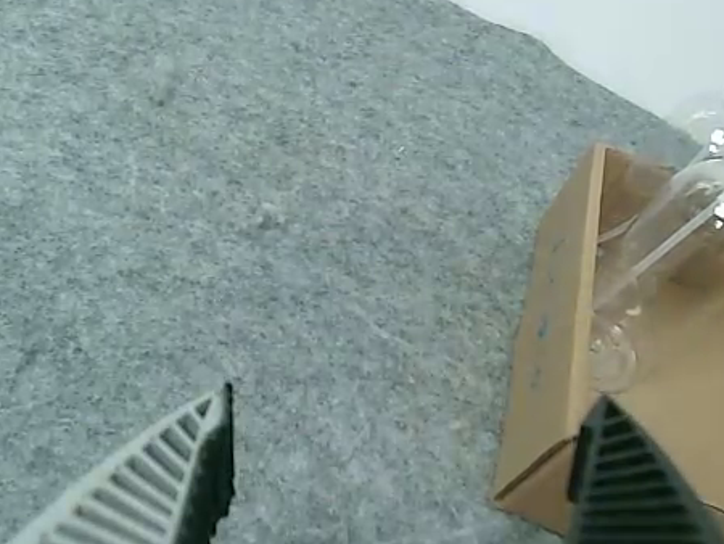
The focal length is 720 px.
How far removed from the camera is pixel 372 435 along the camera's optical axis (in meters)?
0.26

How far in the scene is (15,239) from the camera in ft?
0.87

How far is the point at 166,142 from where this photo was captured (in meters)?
0.32

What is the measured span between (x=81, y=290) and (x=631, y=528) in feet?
0.70

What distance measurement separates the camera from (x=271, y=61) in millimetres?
382

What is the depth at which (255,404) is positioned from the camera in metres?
0.25

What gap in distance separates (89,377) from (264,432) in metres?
0.06

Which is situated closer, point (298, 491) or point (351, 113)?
point (298, 491)

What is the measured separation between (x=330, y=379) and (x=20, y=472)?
107 millimetres

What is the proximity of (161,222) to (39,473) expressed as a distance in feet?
0.37

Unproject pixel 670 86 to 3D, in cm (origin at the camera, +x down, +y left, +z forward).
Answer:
(-11.8, -19.6, 47.8)

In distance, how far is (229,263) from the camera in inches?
11.25

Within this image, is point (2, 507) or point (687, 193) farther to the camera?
point (687, 193)

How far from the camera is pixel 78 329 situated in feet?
0.82

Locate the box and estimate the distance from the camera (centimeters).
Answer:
[557, 366], 25.1 centimeters

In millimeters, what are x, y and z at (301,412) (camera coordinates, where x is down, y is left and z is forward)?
(49, 21, 253)

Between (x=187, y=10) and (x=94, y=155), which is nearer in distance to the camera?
(x=94, y=155)

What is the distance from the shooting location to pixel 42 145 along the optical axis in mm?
299
